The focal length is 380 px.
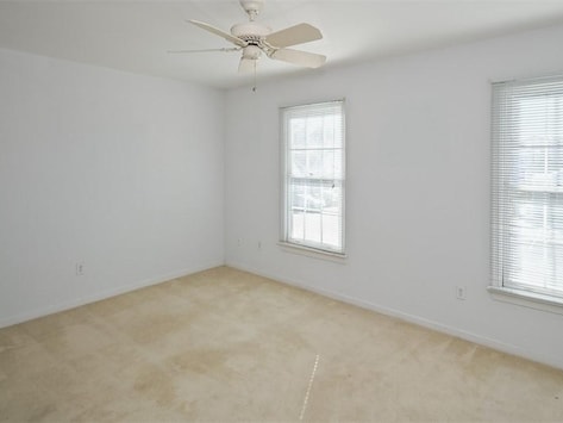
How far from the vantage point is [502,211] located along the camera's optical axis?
116 inches

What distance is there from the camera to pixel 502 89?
2.88 metres

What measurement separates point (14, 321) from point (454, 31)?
455 cm

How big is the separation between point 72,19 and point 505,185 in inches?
135

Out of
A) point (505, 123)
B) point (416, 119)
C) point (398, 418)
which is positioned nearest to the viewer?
point (398, 418)

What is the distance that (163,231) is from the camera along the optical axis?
16.1 ft

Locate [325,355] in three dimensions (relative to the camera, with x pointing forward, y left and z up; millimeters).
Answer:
(2986, -348, -1126)

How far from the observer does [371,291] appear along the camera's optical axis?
152 inches

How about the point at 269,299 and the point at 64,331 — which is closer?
the point at 64,331

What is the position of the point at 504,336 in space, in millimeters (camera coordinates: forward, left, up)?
(2968, -1782, -1000)

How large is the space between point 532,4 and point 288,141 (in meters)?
2.79

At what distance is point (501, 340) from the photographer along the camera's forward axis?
2.98 metres

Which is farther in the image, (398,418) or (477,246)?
(477,246)

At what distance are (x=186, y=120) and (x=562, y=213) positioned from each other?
4.17 metres

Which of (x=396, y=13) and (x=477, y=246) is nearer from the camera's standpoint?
(x=396, y=13)

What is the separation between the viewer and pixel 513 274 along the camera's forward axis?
9.60 feet

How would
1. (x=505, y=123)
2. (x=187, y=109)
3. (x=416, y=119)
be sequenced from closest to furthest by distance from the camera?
(x=505, y=123) < (x=416, y=119) < (x=187, y=109)

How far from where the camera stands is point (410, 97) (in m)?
3.43

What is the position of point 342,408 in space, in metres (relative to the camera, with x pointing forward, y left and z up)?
(2.34, -0.38, -1.21)

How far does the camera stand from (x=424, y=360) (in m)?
2.86

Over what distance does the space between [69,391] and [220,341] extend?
1106mm

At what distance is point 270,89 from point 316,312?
8.87 feet

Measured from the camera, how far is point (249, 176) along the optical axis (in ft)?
16.9
